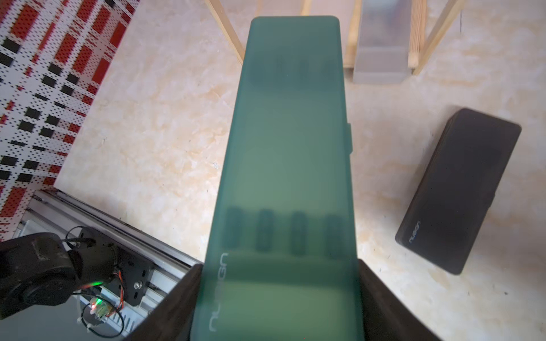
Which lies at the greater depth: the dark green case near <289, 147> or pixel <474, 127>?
pixel <474, 127>
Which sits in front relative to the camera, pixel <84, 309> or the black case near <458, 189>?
black case near <458, 189>
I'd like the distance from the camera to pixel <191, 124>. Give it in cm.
41
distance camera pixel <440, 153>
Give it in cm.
26
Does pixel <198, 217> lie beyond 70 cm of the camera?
no
